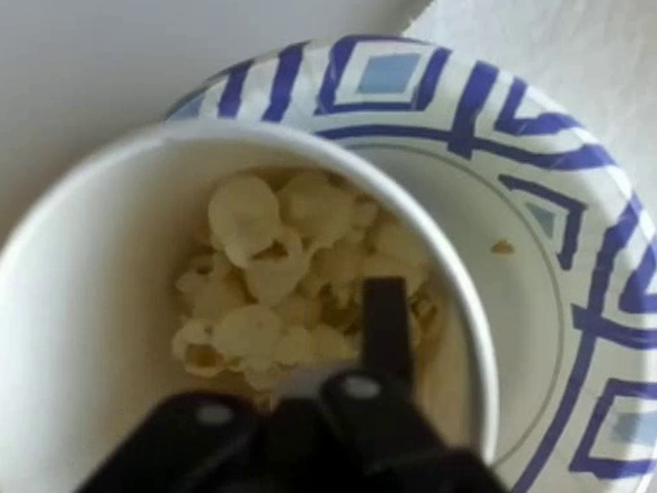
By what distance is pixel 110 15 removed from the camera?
273mm

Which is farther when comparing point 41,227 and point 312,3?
point 312,3

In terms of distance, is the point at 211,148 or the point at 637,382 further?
the point at 637,382

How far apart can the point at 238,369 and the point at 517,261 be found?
0.076 m

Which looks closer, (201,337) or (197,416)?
(197,416)

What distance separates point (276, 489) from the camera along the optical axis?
0.116 metres

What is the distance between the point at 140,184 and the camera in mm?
181

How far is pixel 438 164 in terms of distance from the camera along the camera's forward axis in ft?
0.783

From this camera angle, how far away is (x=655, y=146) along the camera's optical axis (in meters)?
0.250

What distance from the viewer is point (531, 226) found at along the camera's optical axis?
9.33 inches

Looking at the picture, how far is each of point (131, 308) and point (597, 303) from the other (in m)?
0.109

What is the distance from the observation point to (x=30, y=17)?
0.910ft

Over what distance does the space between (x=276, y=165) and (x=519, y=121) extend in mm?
59

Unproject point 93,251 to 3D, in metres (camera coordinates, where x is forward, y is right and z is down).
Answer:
(0.188, -0.045, 0.001)

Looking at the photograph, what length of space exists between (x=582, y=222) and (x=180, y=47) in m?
0.122

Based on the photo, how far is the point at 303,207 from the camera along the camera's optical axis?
21.4 centimetres

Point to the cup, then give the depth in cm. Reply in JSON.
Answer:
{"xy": [79, 328], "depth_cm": 19.6}

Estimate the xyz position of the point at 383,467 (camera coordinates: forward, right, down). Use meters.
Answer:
(0.102, 0.006, 0.023)
